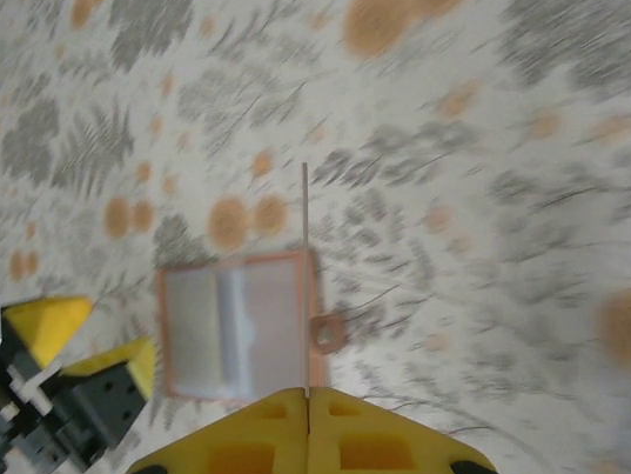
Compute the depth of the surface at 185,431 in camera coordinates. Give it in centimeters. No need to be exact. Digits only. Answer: 36
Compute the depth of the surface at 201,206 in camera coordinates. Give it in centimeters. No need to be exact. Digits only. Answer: 36
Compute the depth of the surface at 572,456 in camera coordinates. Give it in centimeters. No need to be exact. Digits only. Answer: 21
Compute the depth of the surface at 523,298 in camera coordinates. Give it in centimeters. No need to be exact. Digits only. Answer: 23
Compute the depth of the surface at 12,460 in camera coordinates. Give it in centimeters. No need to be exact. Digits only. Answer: 53
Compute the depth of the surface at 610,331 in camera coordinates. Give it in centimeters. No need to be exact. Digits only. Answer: 21
